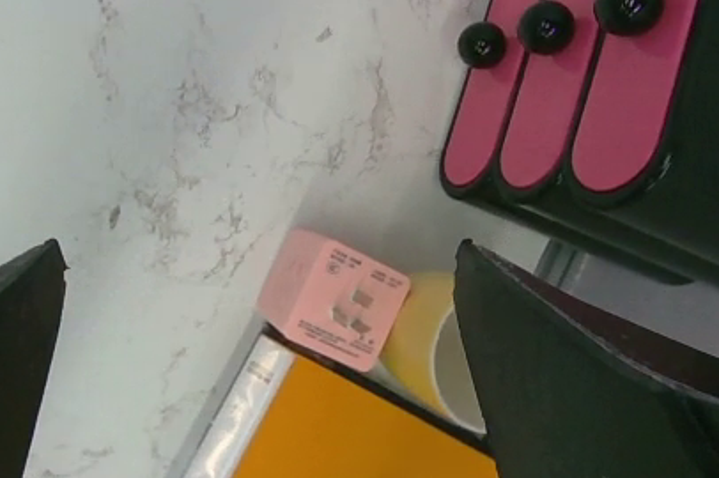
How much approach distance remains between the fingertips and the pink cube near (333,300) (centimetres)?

11 cm

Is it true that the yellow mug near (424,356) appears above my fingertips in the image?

no

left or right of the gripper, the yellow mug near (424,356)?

right

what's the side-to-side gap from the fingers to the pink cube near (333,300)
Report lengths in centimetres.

4 cm to the right

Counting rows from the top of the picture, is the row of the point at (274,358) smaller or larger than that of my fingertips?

larger

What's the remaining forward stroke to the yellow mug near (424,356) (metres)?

0.08 m

